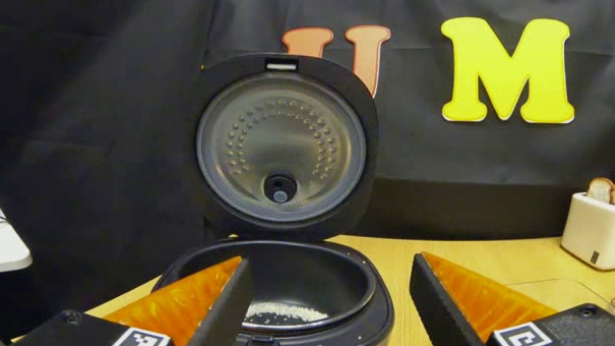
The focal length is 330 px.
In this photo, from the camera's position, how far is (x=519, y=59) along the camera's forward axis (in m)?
0.59

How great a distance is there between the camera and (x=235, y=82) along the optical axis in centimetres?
31.7

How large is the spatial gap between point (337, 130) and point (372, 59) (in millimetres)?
514

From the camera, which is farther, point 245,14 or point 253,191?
point 245,14

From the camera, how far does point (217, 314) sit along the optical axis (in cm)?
10.3

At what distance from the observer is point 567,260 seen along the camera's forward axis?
1.696 ft

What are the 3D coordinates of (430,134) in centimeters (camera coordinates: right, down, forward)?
(29.3, -9.8, 72.4)

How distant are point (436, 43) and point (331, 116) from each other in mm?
532

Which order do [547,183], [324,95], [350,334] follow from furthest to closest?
[547,183], [324,95], [350,334]

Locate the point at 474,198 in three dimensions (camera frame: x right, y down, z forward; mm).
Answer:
(400, 84, 709)

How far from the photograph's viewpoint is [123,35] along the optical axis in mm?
729

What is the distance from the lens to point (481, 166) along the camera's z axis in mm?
684

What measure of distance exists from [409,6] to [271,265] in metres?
0.75

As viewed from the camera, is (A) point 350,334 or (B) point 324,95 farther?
(B) point 324,95

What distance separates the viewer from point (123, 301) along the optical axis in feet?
1.28

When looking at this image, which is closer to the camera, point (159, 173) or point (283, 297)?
point (283, 297)

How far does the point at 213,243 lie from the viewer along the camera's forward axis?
352mm

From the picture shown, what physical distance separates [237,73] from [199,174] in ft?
0.45

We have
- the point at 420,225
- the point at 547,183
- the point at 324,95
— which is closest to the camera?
the point at 324,95

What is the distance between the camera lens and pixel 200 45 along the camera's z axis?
3.005 feet

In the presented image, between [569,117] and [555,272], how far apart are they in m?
0.40

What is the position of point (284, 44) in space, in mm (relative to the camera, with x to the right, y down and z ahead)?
(-73, -416, 858)

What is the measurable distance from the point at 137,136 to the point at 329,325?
0.82 m
